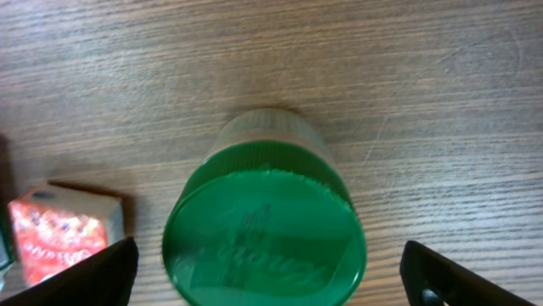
Input: For alignment with the green-lidded jar at pixel (265,243), what lateral step should the arm take?
Output: left by 0.1 centimeters
Input: Operator here: in the gripper camera, should I jog up or down to aim at the green-lidded jar at pixel (265,243)?
Output: up
